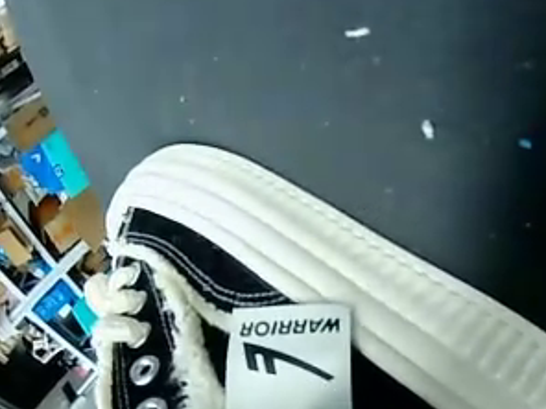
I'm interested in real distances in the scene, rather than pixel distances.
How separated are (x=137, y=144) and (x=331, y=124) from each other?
0.171 m

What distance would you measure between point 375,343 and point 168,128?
5.57 inches

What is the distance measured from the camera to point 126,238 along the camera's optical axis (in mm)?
164

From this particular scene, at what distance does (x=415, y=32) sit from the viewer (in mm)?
68

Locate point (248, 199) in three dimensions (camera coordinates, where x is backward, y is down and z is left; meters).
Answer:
(-0.135, -0.002, 0.009)

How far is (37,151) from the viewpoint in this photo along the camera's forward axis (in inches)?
53.24

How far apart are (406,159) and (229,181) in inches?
2.83

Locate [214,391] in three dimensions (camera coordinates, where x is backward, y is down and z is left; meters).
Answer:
(-0.099, 0.051, 0.018)

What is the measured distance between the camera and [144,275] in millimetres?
150

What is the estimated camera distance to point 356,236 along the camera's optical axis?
117 millimetres

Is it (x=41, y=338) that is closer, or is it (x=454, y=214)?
(x=454, y=214)

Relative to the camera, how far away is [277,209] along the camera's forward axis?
0.130 metres

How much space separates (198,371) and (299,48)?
94 mm

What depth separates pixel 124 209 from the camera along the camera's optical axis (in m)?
0.175

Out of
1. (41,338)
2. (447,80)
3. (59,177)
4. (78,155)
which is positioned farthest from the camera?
(41,338)

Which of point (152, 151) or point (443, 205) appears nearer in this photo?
point (443, 205)

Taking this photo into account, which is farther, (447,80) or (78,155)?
(78,155)

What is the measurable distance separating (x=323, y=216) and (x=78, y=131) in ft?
1.101

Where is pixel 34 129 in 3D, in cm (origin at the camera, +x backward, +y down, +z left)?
(-137.8, -36.6, 99.1)

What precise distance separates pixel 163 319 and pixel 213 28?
98 mm

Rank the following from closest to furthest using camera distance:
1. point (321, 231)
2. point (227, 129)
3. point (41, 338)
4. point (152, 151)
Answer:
point (321, 231) → point (227, 129) → point (152, 151) → point (41, 338)

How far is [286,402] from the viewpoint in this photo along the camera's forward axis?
9.0 centimetres

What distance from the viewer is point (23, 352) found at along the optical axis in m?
3.228
